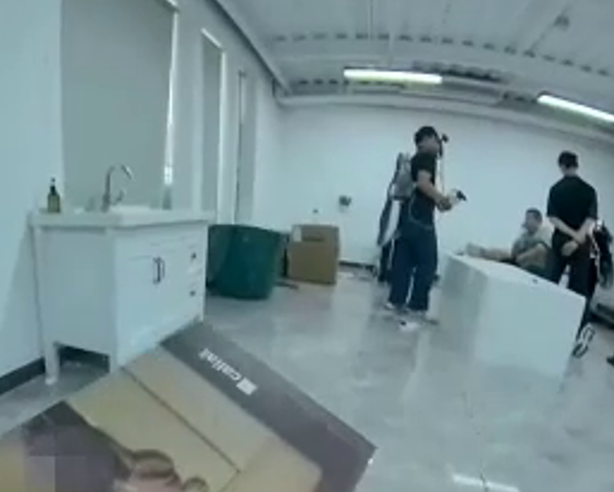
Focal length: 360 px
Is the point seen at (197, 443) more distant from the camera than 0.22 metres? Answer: no
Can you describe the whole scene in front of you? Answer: I'm in a bright room with white walls, a shiny grey floor and strip lights on the ceiling. A white sink cabinet stands on the left, with a green bin and a cardboard box beyond it, and a few people are gathered around a large white block on the right. A brown and black printed panel or box fills the lower left of my view.
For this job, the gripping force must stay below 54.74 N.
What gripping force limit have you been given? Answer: 54.74 N
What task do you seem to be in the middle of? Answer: Unclear, possibly handling a printed panel or box
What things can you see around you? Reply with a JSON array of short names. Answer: ["white cabinet with sink", "faucet", "green bottle", "dark green bin", "cardboard box", "large white block", "printed brown and black panel or box", "people", "ceiling lights"]
